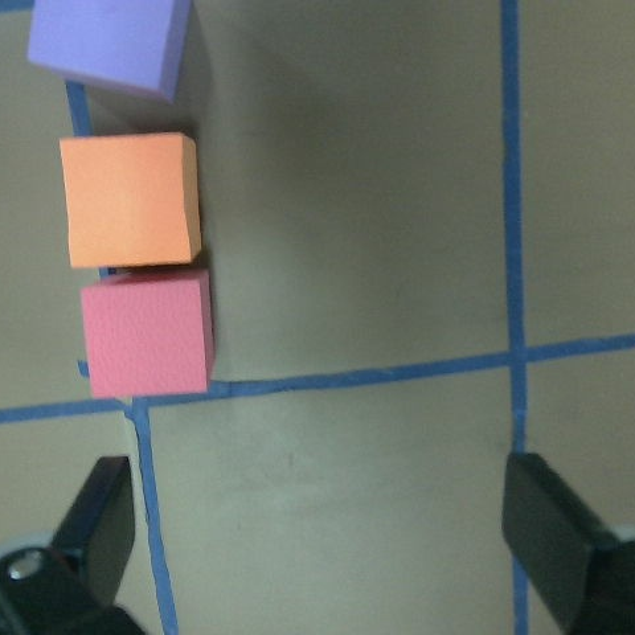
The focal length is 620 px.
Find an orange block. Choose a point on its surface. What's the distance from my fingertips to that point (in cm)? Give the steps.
Where the fingertips would meet: pixel (318, 465), depth ≈ 15.9 cm
Orange block: pixel (132, 185), depth ≈ 29.7 cm
Ahead = object depth - fingertip depth = 29.7 - 15.9 = 13.8 cm
Right of the fingertips ≈ -7.9 cm
Down from the fingertips ≈ -10.1 cm
Straight-line distance = sqrt(ahead^2 + right^2 + down^2) = sqrt(13.8^2 + (-7.9)^2 + (-10.1)^2) = 18.8 cm
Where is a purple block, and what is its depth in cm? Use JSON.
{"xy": [118, 45], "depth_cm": 27.7}
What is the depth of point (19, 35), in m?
0.34
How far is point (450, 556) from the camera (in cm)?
41.3
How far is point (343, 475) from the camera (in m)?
0.40
